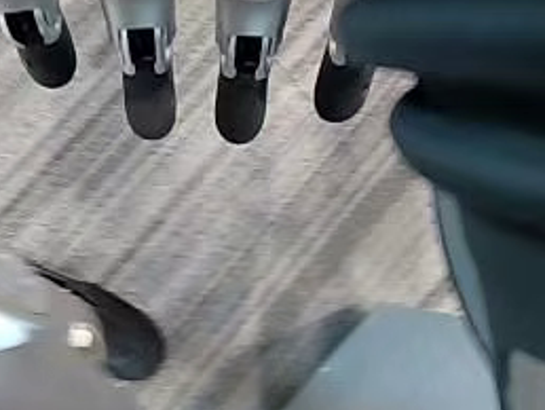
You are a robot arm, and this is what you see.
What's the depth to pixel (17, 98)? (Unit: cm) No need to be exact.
50
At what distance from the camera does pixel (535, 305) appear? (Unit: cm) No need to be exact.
7
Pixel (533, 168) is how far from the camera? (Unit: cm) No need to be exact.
6
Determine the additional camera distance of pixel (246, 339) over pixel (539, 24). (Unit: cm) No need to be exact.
52
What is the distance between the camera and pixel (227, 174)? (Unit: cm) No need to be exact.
56
